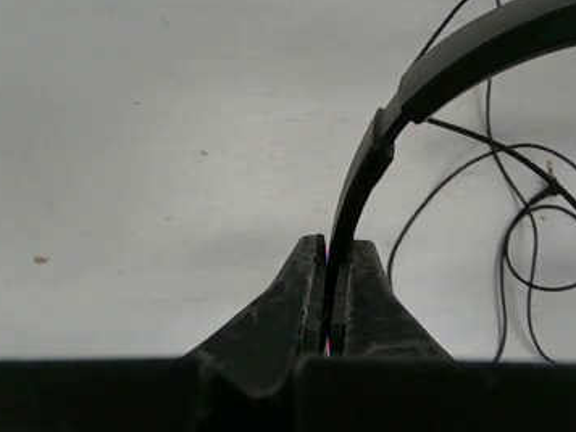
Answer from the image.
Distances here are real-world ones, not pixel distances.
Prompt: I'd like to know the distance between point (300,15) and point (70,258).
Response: My estimate is 7.9 inches.

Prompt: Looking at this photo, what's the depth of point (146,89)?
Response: About 15.0 inches.

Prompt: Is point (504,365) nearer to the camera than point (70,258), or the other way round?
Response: Point (504,365) is nearer the lens.

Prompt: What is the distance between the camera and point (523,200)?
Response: 16.5 inches from the camera.

